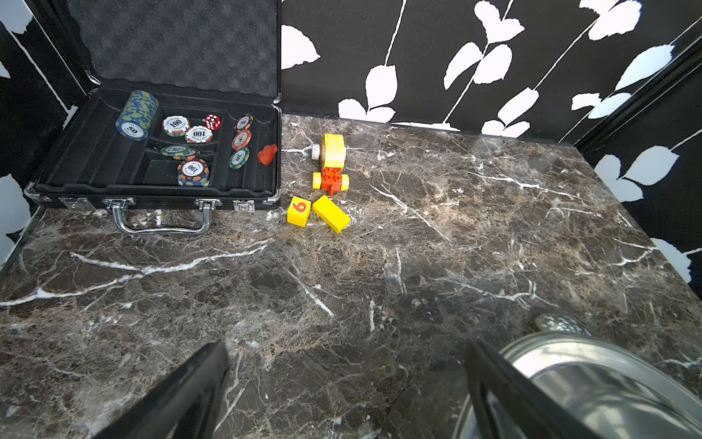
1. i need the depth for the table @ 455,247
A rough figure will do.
Approx. 16 inches.
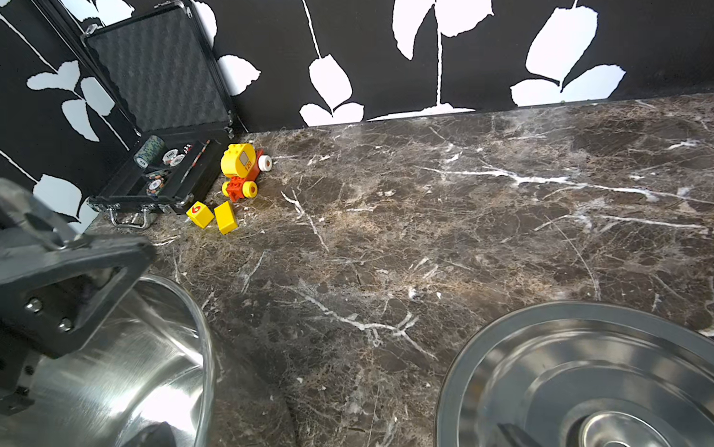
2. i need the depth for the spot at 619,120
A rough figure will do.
Approx. 19 inches.
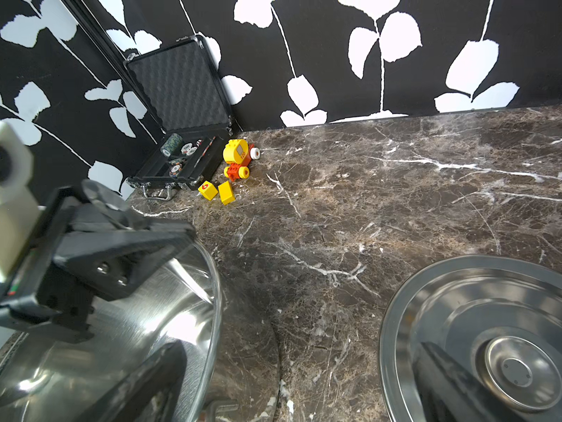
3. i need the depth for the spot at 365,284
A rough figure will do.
Approx. 13 inches.
